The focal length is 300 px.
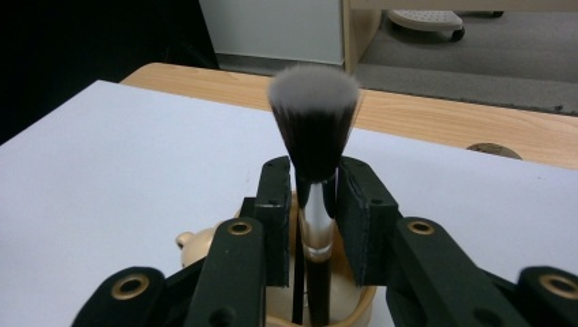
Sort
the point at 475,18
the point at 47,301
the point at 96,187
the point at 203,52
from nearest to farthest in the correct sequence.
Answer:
the point at 47,301 < the point at 96,187 < the point at 203,52 < the point at 475,18

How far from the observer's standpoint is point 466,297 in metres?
0.049

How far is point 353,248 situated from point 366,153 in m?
0.201

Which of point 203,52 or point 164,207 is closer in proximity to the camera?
point 164,207

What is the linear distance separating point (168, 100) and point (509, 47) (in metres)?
1.689

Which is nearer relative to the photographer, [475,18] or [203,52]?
[203,52]

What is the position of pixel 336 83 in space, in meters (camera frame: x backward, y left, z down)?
(-0.081, -0.013, -0.022)

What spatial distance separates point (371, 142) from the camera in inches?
11.16

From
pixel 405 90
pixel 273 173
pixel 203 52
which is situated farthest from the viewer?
pixel 203 52

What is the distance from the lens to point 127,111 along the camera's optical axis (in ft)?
1.298

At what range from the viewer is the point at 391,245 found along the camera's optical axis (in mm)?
72

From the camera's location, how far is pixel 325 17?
1283mm

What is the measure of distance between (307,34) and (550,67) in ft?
3.511

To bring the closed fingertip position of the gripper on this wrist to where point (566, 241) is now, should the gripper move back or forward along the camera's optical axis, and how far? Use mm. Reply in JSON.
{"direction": "forward", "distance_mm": 80}

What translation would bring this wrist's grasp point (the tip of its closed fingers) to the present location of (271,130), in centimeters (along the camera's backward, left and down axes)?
(-20.6, 2.6, -4.2)

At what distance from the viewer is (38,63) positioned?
1.017 m

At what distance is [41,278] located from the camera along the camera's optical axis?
0.237m

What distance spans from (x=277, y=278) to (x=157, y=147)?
0.292 metres

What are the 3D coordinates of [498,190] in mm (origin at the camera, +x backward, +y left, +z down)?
(-225, -161, 21)

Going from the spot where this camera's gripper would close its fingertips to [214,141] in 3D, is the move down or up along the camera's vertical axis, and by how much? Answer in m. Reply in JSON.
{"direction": "up", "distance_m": 0.031}

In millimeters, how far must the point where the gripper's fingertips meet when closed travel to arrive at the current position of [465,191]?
175

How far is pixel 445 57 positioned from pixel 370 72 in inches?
14.79

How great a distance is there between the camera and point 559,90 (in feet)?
3.863

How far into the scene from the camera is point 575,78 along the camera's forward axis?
1.210 m

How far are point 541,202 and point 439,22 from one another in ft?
5.186

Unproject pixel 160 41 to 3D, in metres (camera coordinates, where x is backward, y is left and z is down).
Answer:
(-1.338, 0.581, -0.553)

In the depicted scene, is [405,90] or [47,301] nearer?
[47,301]
